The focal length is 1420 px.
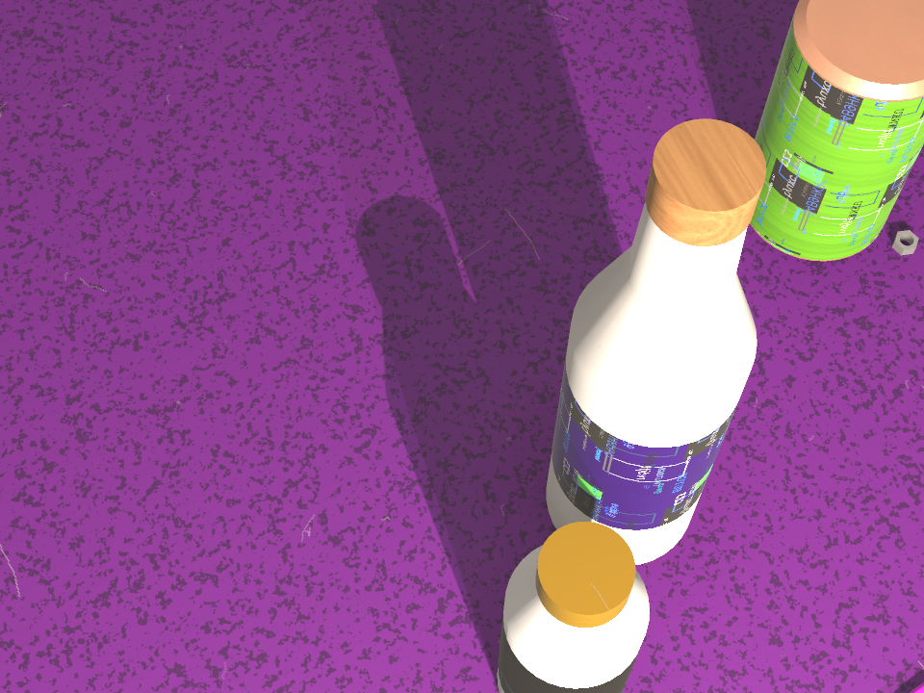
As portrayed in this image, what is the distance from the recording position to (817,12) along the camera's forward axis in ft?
1.780

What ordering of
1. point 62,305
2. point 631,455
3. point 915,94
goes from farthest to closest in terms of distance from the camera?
point 62,305
point 915,94
point 631,455

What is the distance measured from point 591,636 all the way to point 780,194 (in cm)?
24.1

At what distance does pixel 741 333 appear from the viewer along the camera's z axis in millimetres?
436

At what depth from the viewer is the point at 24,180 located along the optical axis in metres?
0.651

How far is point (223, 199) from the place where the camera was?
64.7cm

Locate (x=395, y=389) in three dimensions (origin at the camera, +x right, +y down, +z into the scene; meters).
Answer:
(-0.028, 0.018, 0.602)

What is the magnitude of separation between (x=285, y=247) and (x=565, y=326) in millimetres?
130

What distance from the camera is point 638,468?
1.574 feet

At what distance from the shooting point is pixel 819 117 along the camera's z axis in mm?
550

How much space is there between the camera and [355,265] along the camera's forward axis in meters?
0.631

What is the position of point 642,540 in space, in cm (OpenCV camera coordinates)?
(6.9, 7.4, 54.1)

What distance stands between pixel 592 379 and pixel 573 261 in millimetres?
190

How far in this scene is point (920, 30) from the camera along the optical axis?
1.767 ft

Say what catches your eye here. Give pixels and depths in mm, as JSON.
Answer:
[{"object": "nut", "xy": [908, 238], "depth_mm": 636}]

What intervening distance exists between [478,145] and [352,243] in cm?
7.9

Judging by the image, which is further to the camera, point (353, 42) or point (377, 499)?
point (353, 42)

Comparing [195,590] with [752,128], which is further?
[752,128]
